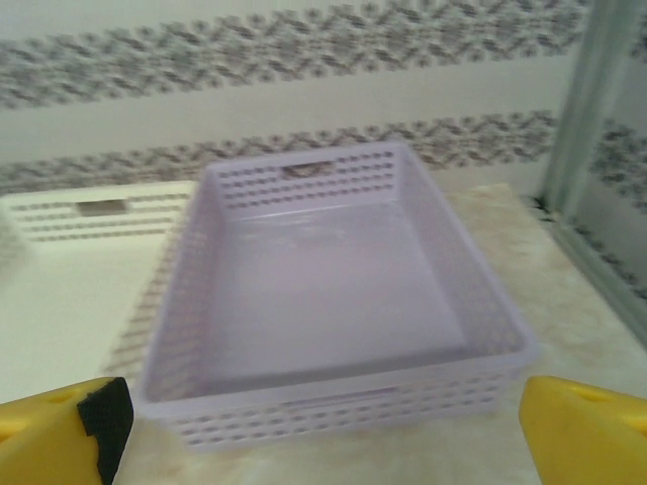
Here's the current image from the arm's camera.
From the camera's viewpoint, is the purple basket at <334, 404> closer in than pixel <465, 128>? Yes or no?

Yes

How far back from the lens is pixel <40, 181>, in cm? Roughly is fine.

Around 51 cm

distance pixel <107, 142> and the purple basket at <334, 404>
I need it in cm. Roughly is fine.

Around 43 cm

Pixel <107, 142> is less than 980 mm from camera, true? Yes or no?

Yes

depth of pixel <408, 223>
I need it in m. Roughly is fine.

Around 0.49 m

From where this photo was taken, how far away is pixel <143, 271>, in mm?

Around 458 mm

